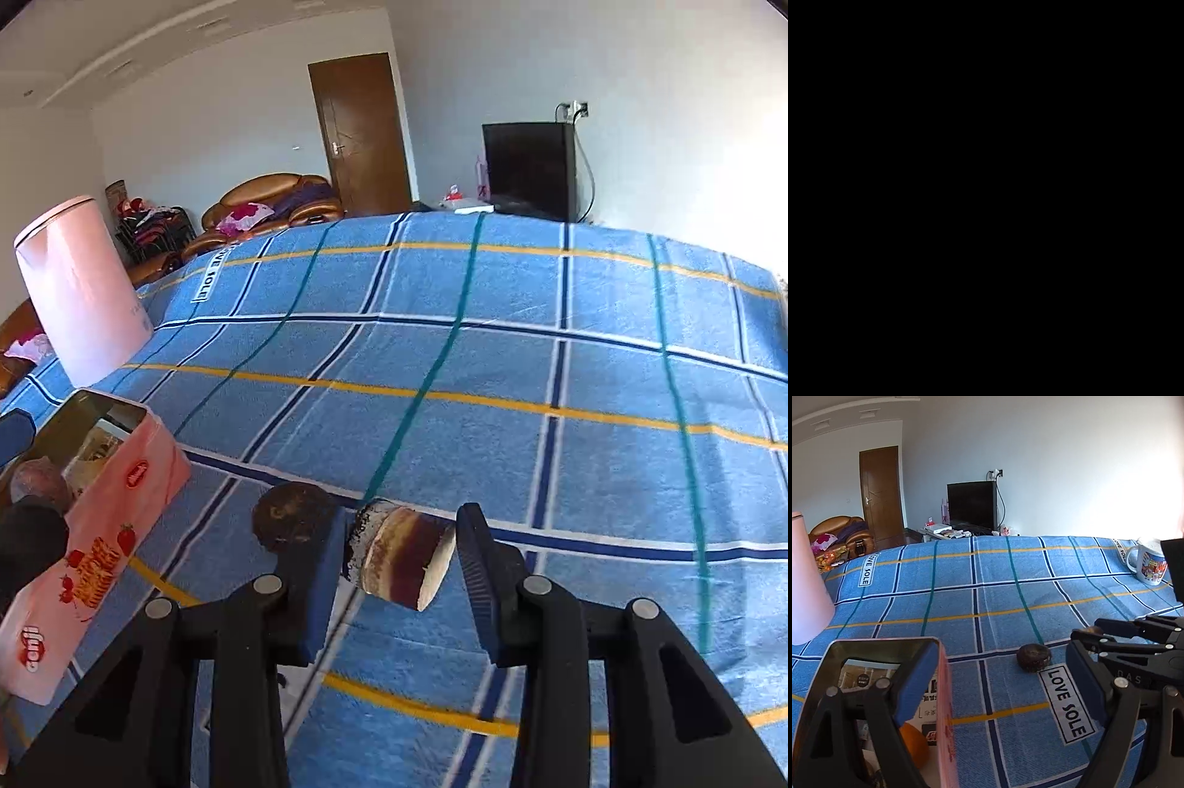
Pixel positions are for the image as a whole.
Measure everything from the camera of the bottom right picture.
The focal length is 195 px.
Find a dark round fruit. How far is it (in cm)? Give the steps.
Position in the image: (1035, 657)
Opposite edges: (1017, 661), (1051, 654)
Span in the image = √((1051 − 1017)² + (661 − 654)²) = 35 px
Physical span ≈ 3.7 cm
Distance = focal length × physical span ÷ span in the image = 195 × 3.7 ÷ 35 = 20.6 cm
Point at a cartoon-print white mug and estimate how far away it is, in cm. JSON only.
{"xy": [1150, 563], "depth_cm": 34.8}
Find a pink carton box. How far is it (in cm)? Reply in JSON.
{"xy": [943, 708], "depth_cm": 12.8}
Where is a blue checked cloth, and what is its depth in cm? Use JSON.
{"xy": [1006, 597], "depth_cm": 33.0}
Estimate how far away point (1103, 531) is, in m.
1.090
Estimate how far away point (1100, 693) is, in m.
0.067
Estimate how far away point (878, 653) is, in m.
0.188
